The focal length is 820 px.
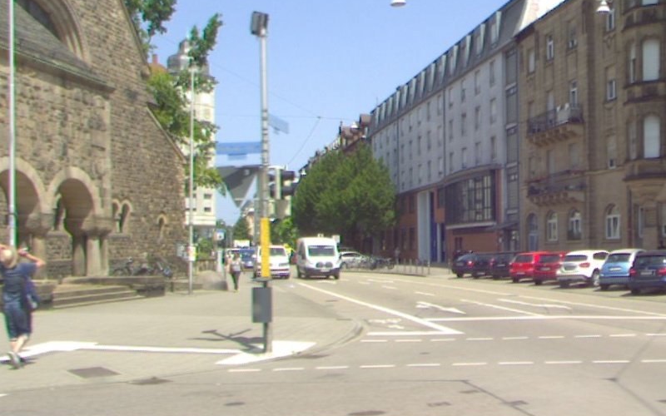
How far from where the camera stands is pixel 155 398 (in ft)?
34.4

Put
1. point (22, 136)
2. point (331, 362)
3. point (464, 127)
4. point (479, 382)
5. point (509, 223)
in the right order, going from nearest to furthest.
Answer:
point (479, 382)
point (331, 362)
point (22, 136)
point (509, 223)
point (464, 127)

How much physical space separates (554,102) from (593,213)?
837cm

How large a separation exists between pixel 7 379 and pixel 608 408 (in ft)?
28.4

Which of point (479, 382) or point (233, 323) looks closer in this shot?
point (479, 382)

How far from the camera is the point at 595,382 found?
9904mm

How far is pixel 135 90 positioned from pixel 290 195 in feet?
106

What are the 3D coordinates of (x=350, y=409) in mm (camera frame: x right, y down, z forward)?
(196, 2087, 8865)

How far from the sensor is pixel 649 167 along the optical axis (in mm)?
37396

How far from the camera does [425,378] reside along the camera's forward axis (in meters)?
11.0

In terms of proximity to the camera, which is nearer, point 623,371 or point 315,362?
point 623,371

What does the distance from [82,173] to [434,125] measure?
174 ft

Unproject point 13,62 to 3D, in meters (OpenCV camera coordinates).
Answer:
(-7.03, -3.14, 20.83)

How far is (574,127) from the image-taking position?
1771 inches

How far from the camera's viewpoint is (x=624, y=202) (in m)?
41.0

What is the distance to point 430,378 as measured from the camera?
1099 cm

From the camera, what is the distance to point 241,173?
15602mm

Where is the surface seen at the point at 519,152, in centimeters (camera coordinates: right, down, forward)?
(1297, -378, 5600)

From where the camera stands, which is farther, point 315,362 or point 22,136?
point 22,136

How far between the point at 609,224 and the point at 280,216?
106 ft

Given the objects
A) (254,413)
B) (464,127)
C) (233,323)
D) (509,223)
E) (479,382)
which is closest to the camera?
(254,413)

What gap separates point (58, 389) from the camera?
1189cm

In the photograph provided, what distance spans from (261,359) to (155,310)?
31.4 ft
